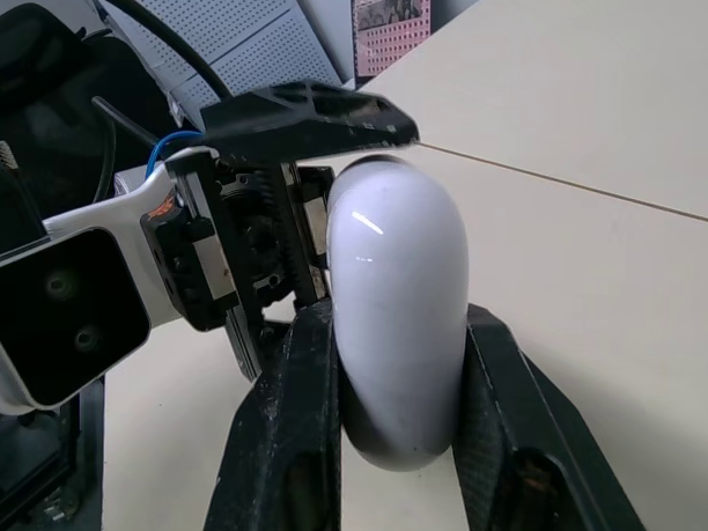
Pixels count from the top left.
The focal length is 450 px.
**Estimate how far from the lens point 258,348 is. No need to be exact.**
I'd say 16 cm.

**Point 243,325 or point 441,391, which one's closer?**
Going with point 441,391.

**How far does the camera sit from point 619,179? No need to be exact.**
Somewhere near 30 cm.

**Point 5,388 and point 398,312: which of them is farther from the lens?**
Point 5,388 is more distant.

**i need the depth for point 390,399
No need to be exact.**
That's 7 cm.

**Judging from the image, how far is point 619,179 from point 243,325? No need to be exact.**
Roughly 27 cm in a straight line.

**What is the distance between point 390,399 and point 5,388, measured point to point? No need to be exact.**
12 cm or so.

